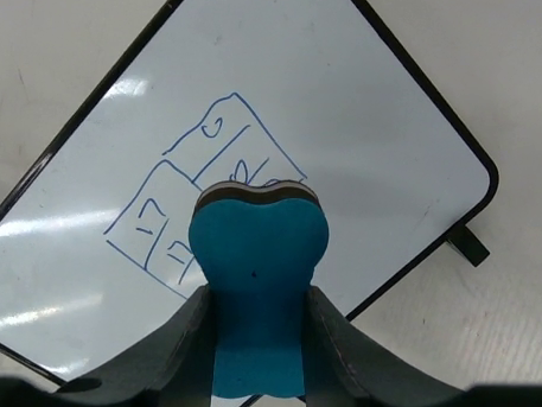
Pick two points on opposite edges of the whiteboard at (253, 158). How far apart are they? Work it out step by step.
Actual size ≈ 29.6 cm
Endpoints: (18, 356), (394, 40)
Apparent size = √((394 − 18)² + (356 − 40)²) = 491 px
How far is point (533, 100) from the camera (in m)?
0.298
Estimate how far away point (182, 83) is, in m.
0.238
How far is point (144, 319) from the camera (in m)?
0.297
